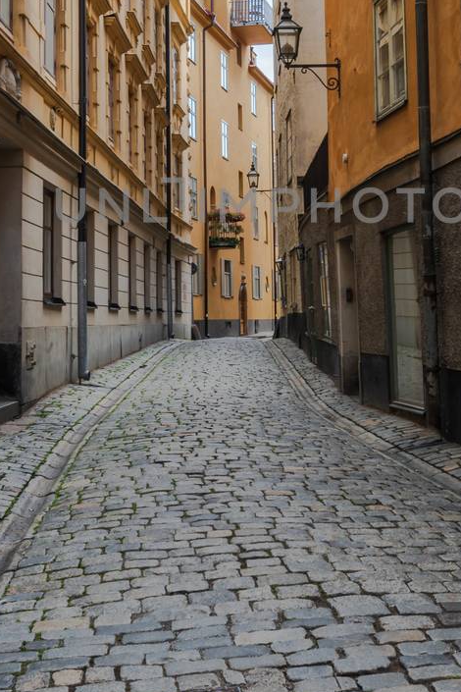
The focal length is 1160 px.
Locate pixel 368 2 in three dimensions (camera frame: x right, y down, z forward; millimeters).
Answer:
(1787, -4449, 14607)

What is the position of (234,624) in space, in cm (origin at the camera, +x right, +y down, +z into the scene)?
(2, 125, 548)

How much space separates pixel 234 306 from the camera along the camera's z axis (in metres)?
47.4

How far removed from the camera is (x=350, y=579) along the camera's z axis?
6.17 m

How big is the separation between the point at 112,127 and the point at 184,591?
17.8 m

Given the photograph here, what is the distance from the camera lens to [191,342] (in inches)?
1304

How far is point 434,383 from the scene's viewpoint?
11.7 metres

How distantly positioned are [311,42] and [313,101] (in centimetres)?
181

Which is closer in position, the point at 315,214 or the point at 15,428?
the point at 15,428

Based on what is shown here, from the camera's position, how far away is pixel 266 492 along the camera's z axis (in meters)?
8.75

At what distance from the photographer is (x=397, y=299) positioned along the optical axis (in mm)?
13807

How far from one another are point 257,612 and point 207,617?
0.79 ft

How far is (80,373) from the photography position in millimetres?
17540

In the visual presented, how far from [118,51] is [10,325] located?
10656 millimetres

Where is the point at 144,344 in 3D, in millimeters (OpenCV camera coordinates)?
(-2018, -75, 27672)

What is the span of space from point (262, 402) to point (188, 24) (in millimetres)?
25836

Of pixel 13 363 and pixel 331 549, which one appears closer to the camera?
pixel 331 549

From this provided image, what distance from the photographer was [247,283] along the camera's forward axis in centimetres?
4872

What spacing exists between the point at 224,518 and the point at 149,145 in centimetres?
2274

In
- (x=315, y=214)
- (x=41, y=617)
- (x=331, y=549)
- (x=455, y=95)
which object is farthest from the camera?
(x=315, y=214)

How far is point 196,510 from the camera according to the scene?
811 centimetres

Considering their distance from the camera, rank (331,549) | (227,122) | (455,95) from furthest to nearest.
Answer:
1. (227,122)
2. (455,95)
3. (331,549)

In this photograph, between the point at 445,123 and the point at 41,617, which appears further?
the point at 445,123
